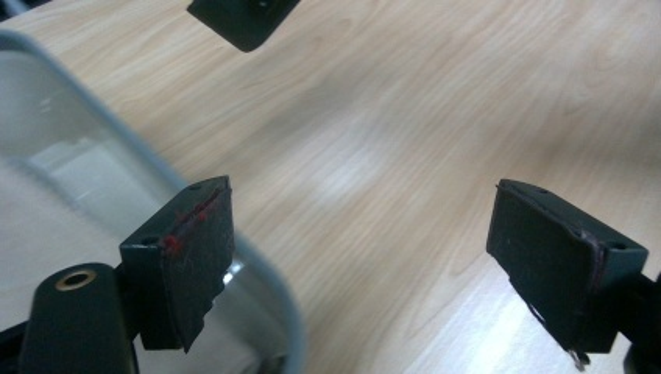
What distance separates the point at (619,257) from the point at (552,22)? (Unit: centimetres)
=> About 38.7 centimeters, straight-line.
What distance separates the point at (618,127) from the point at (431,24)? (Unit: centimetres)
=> About 19.3 centimeters, straight-line.
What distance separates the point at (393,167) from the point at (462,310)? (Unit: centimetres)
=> About 10.9 centimeters, straight-line.
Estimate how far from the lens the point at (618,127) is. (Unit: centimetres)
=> The camera is 28.1 centimeters from the point at (618,127).
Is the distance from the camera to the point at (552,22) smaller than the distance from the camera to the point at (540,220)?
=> no
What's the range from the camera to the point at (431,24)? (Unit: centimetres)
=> Approximately 34.8 centimeters.
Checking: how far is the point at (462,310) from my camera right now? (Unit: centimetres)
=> About 20.5 centimeters from the camera.
